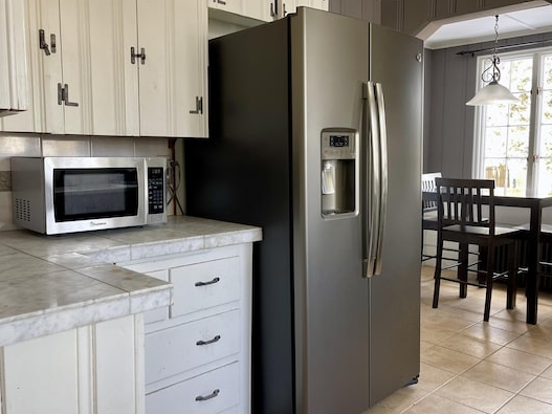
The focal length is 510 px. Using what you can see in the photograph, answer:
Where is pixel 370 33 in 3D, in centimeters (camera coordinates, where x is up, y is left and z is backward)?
(73, -40, -213)

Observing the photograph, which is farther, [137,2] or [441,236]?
[441,236]

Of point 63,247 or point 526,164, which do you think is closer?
point 63,247

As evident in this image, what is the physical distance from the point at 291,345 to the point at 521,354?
176 centimetres

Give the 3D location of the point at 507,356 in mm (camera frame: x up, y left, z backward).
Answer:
(-882, -1364, -3040)

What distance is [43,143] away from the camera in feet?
6.85

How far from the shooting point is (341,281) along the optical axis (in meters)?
2.12

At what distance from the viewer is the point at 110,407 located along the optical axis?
1147 millimetres

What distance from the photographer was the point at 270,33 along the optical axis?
6.58 ft

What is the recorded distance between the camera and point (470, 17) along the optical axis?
340 cm

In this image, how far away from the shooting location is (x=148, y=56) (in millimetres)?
2075

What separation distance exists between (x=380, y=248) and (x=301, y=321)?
49 centimetres

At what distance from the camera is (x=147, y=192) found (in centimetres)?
204

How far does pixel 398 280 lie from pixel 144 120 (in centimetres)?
136

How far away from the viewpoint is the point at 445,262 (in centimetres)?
535

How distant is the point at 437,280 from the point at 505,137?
2084 mm

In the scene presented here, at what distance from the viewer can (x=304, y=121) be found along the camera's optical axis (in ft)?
6.32

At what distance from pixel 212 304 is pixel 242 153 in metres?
0.65

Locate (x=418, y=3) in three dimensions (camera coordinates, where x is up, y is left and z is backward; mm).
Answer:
(1413, -990, -3519)

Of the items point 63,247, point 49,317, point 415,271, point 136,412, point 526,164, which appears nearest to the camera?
point 49,317

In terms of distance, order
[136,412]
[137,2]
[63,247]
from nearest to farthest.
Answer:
[136,412] < [63,247] < [137,2]

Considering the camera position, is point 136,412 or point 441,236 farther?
point 441,236

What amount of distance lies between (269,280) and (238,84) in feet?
2.78
